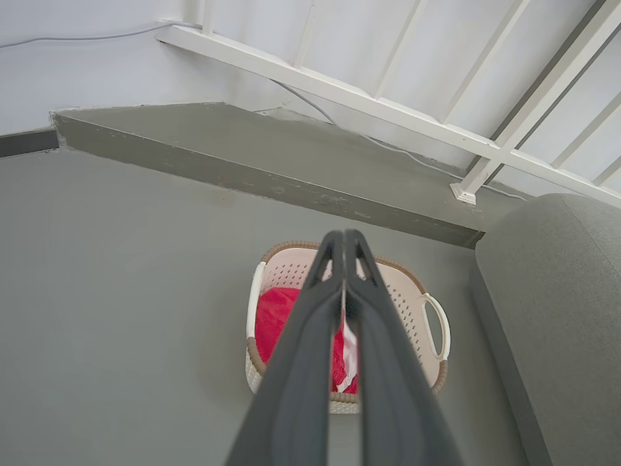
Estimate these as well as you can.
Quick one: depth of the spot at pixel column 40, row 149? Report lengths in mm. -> It's about 624 mm away.
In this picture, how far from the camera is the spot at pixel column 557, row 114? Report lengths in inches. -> Close to 35.0 in.
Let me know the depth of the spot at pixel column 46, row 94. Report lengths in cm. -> It's roughly 56.5 cm from the lens.
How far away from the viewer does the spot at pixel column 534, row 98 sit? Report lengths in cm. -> The spot at pixel column 534, row 98 sits about 71.1 cm away.
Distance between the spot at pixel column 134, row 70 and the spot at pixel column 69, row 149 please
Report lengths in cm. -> Roughly 20.9 cm in a straight line.
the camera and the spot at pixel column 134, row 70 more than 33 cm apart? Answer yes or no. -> yes
